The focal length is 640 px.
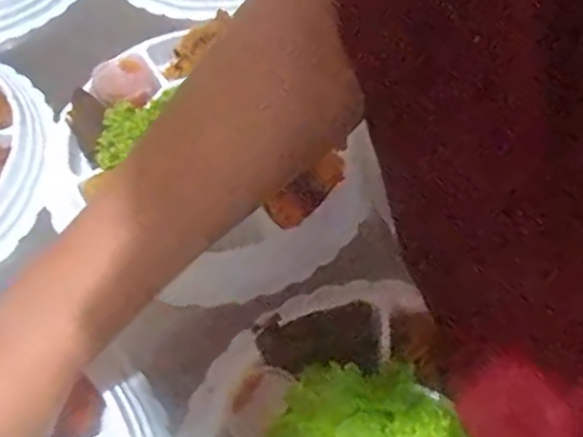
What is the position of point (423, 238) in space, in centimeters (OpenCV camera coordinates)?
(7.3, 1.1, 35.6)

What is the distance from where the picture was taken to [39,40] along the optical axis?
543 millimetres

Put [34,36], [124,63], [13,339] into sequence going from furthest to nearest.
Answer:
1. [34,36]
2. [124,63]
3. [13,339]

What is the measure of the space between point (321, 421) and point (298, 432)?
0.041 ft

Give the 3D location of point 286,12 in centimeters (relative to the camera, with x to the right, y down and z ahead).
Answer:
(-0.2, -9.6, 29.0)

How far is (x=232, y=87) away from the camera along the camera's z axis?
0.29 m

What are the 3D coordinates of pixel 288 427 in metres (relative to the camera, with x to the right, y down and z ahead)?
(-0.002, 0.102, 0.324)

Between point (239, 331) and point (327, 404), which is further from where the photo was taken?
point (239, 331)

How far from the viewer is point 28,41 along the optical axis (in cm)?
53.7

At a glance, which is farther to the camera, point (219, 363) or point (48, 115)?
point (48, 115)

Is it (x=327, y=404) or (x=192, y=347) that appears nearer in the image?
(x=327, y=404)

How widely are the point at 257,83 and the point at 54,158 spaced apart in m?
0.23

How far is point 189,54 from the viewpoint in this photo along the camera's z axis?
470mm

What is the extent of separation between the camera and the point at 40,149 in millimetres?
449

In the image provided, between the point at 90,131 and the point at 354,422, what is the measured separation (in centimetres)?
26.0

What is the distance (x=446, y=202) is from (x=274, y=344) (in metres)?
0.12

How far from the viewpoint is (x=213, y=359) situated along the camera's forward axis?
381 mm

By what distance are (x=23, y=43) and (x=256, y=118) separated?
0.34 metres

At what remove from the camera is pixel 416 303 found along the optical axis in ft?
1.22

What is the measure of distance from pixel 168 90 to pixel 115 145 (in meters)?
0.07

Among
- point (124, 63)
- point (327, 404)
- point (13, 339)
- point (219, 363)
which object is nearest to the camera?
point (13, 339)

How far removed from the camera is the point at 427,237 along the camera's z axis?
354 mm

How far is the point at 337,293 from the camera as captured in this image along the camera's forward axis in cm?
39.3
